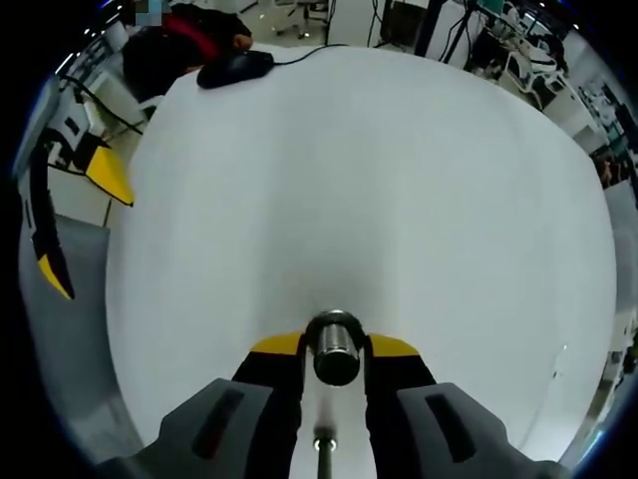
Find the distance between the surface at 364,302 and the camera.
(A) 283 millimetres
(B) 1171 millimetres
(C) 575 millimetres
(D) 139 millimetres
D
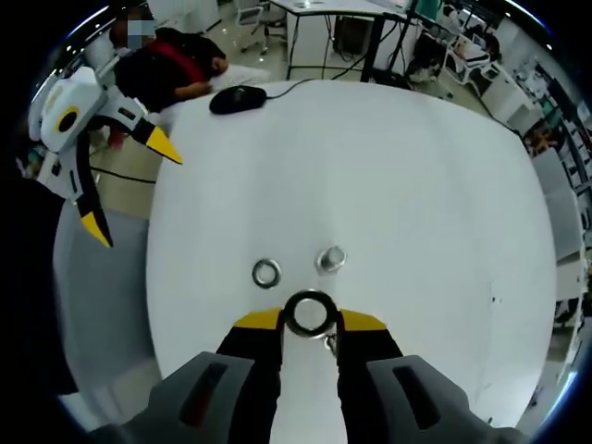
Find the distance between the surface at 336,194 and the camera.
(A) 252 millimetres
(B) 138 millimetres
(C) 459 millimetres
A
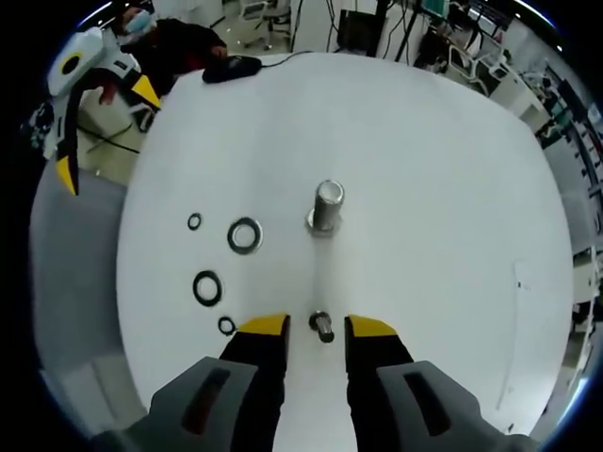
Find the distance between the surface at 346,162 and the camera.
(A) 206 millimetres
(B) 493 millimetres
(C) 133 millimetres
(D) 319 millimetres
A
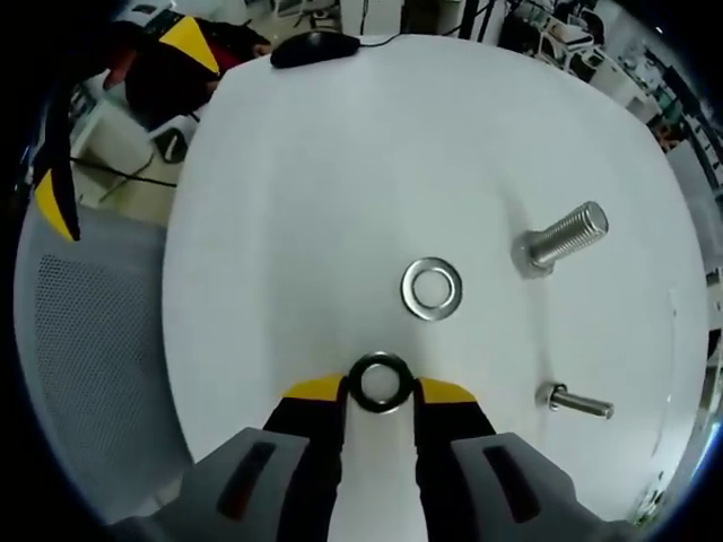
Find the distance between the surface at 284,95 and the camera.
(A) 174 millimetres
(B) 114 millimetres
A
